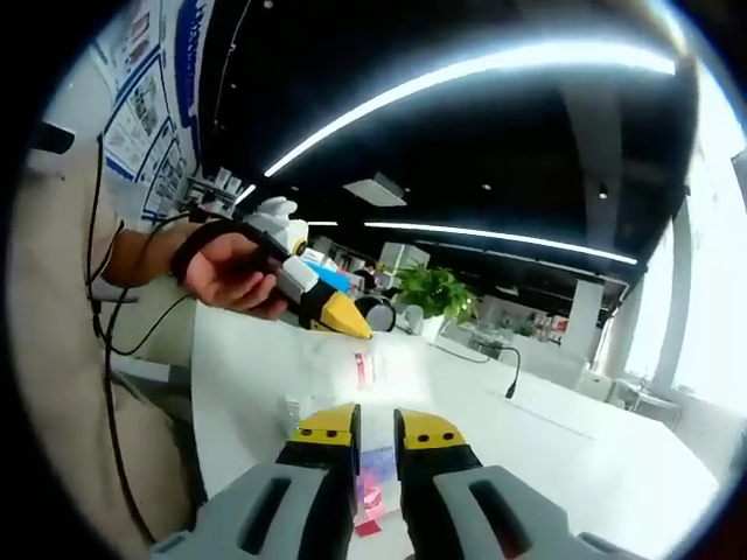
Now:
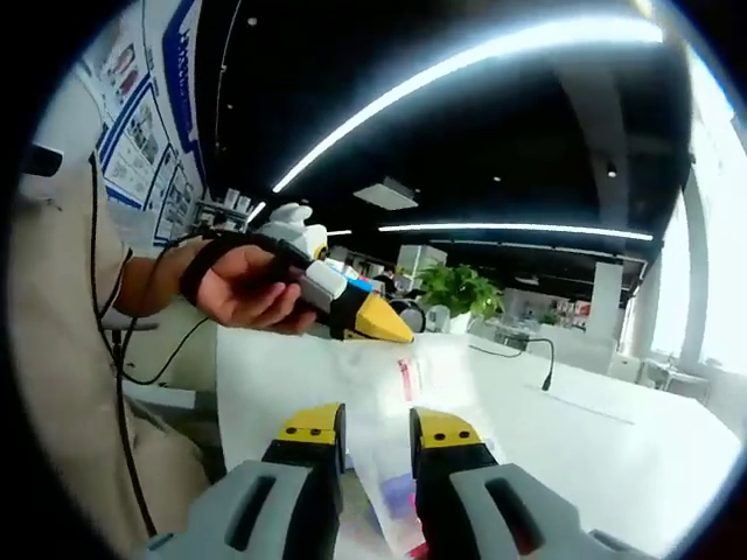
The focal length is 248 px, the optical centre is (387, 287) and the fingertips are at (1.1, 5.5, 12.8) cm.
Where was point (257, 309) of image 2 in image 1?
[237, 293]
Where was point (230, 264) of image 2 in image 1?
[217, 249]
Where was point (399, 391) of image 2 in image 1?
[353, 382]
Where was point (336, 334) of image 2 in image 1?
[304, 323]
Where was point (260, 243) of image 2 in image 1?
[246, 232]
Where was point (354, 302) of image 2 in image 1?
[321, 297]
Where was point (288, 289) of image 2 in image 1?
[265, 279]
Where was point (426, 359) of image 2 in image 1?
[381, 356]
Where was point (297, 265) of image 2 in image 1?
[275, 257]
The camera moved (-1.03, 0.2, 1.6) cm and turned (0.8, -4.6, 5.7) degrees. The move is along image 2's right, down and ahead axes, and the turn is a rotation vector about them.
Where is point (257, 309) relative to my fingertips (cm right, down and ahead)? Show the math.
Same point in image 1: (237, 293)
Lens distortion: too large to triangulate
Estimated depth ≈ 18.8 cm
Right of the camera ≈ -11.0 cm
Down from the camera ≈ 1.9 cm
From the fingertips = (right, down, depth) - fingertips = (-11.0, 1.9, 18.8) - (1.1, 5.5, 12.8) = (-12.1, -3.6, 6.0) cm
Between the fingers? no
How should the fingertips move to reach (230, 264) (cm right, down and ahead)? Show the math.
Same point in image 1: (217, 249)
Lens distortion: too large to triangulate
Estimated depth ≈ 18.6 cm
Right of the camera ≈ -13.9 cm
Down from the camera ≈ -2.1 cm
From the fingertips = (right, down, depth) - fingertips = (-13.9, -2.1, 18.6) - (1.1, 5.5, 12.8) = (-15.0, -7.6, 5.8) cm
Between the fingers? no
